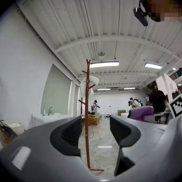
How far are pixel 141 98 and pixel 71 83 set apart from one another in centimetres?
604.0

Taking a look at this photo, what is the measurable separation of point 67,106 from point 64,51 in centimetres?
227.1

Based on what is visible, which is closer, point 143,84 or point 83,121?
point 83,121

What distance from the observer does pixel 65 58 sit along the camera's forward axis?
5.994 ft

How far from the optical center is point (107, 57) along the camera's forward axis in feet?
5.769

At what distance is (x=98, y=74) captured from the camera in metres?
2.778

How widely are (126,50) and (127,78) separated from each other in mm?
2193

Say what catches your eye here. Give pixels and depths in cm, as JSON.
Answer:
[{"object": "pole", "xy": [87, 114], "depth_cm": 50.7}]

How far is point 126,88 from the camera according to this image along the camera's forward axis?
3933mm

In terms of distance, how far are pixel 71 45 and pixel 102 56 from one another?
957mm

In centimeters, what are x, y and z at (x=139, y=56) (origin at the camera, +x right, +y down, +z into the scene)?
(187.7, -137.4, 140.4)

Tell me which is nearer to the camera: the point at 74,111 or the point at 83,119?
the point at 83,119

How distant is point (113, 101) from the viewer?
4465 millimetres

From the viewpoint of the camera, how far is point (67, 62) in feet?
6.605

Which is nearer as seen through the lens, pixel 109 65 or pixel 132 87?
pixel 109 65

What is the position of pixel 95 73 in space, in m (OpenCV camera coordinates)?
(0.235, -0.945, 2.828)

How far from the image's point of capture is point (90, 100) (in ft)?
16.028

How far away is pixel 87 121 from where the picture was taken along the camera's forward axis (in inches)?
19.29
